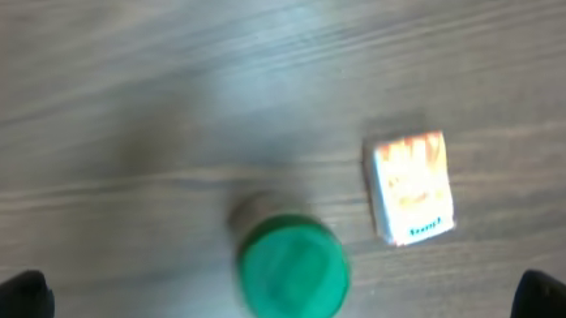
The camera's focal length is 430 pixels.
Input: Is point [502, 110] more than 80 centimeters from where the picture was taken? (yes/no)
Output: no
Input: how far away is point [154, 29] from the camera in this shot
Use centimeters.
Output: 28.7 centimeters
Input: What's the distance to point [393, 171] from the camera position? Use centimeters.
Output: 30.5 centimeters
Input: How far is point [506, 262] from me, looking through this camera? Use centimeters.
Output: 35.9 centimeters
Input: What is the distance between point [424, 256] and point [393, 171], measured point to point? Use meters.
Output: 0.087 meters
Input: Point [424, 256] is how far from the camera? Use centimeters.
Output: 34.6 centimeters
